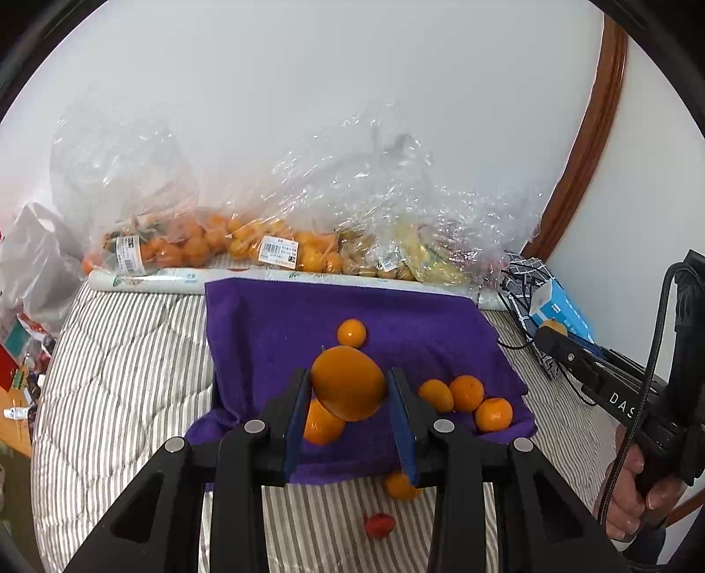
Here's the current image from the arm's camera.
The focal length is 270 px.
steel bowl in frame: no
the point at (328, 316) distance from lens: 12.7 inches
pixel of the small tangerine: (351, 333)
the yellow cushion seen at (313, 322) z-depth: no yellow cushion in this image
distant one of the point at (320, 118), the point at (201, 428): the point at (320, 118)
